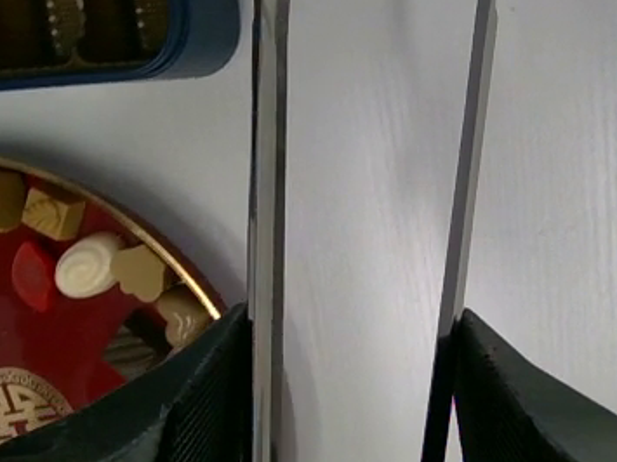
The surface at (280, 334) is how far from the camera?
I'd estimate 32.6 centimeters.
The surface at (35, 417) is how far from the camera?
I'd estimate 37.0 centimeters.
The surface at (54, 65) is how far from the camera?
I'd estimate 31.3 centimeters.
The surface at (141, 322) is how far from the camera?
I'd estimate 33.3 centimeters.
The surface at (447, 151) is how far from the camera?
I'd estimate 28.7 centimeters.
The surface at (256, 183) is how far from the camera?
I'd estimate 31.2 centimeters.
